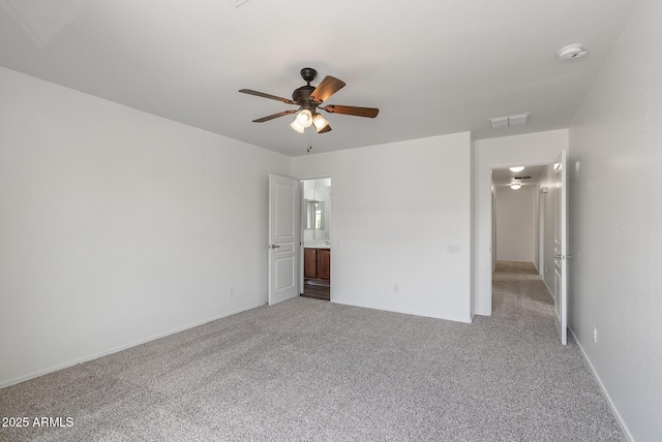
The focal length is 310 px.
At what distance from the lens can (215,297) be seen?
13.5ft

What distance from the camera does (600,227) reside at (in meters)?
2.41

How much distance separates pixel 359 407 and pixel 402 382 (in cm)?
50

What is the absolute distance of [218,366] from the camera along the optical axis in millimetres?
2770

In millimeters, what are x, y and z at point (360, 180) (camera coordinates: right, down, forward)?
(465, -645, 4852)

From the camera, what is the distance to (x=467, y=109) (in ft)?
10.5

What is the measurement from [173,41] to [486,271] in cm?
441

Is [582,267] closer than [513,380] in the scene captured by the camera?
No

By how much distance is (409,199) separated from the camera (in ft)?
14.6

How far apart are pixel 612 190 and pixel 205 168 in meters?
4.06

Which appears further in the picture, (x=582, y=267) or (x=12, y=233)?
(x=582, y=267)

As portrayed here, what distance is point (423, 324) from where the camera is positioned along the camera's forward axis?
3.91 metres

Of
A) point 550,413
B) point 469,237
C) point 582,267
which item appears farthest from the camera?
point 469,237

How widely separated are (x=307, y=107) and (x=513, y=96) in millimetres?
1969

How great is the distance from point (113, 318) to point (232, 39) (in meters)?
2.83

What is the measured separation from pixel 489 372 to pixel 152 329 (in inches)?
135

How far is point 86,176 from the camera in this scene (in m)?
2.86

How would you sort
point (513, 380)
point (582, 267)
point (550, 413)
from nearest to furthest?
point (550, 413), point (513, 380), point (582, 267)

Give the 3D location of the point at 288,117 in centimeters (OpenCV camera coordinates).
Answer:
(-48, -116, 342)

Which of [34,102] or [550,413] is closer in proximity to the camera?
[550,413]

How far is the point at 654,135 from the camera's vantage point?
5.07 feet

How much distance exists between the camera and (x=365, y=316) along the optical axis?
429 centimetres

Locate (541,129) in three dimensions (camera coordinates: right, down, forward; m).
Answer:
(2.65, -1.15, 3.87)
